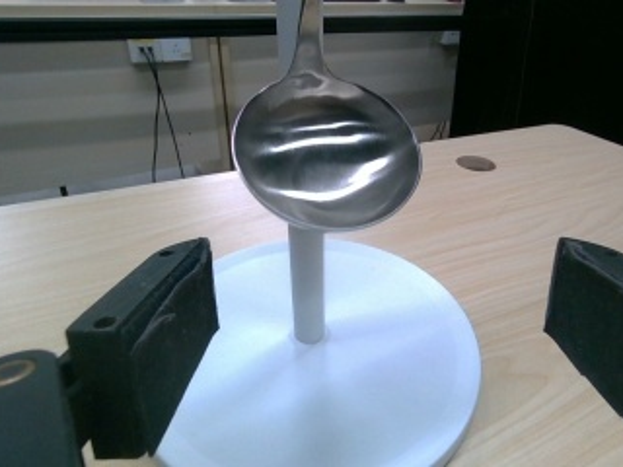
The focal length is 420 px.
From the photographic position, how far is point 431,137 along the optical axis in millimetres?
2046

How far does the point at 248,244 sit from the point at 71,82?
1.160 m

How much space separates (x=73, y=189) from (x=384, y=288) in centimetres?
137.6

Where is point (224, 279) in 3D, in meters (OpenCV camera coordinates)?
(-0.062, 0.033, 0.309)

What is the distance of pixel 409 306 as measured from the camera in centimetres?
28.6

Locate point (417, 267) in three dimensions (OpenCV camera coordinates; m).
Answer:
(0.082, 0.026, 0.322)

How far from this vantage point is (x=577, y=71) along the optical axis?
4.137ft

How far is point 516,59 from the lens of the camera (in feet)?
4.400

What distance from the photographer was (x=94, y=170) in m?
1.382

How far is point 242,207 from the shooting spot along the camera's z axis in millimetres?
420

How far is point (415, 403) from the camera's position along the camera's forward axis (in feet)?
0.730

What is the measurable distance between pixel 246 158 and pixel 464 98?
1490 mm

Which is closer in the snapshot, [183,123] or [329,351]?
[329,351]

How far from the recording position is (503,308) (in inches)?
11.74

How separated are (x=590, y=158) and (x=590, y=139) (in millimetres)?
85

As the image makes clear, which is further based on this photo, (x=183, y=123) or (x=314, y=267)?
(x=183, y=123)

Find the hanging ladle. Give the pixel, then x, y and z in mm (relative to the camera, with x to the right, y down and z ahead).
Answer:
(324, 144), at (5, -32, 151)

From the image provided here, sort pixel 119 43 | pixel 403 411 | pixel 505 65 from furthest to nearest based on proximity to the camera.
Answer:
1. pixel 505 65
2. pixel 119 43
3. pixel 403 411
